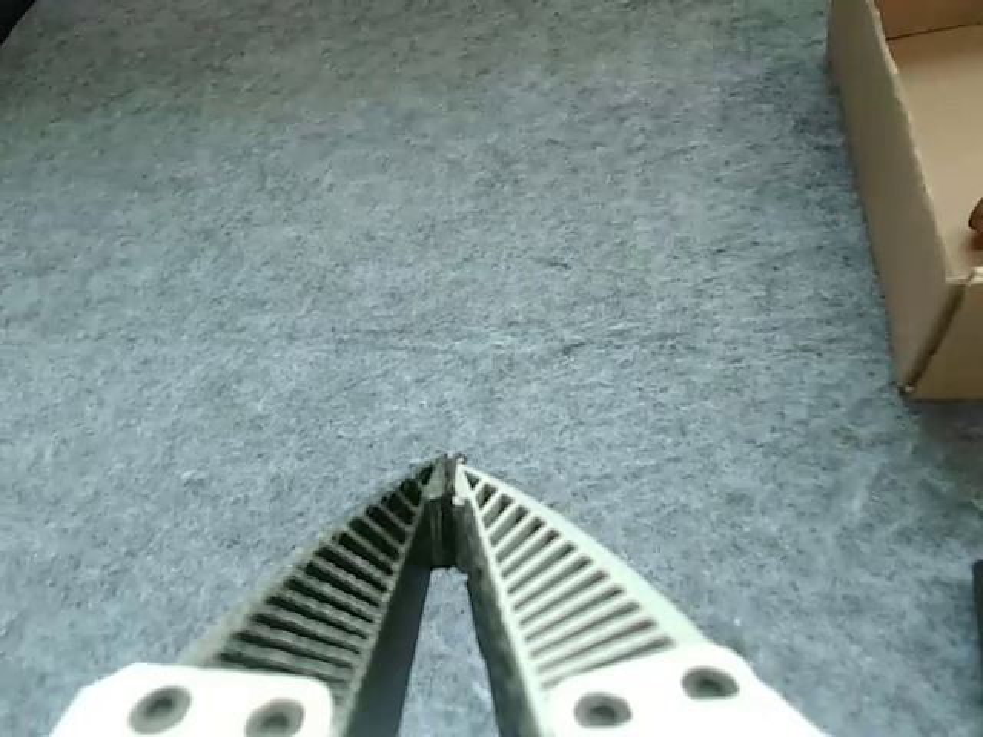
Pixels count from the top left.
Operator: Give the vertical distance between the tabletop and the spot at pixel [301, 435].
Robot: Around 0cm
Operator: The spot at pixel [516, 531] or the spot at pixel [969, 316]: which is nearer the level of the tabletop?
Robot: The spot at pixel [969, 316]
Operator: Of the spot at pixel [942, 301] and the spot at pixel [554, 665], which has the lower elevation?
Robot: The spot at pixel [942, 301]
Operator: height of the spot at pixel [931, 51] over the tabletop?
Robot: Around 0cm
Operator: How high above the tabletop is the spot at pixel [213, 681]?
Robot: Around 12cm
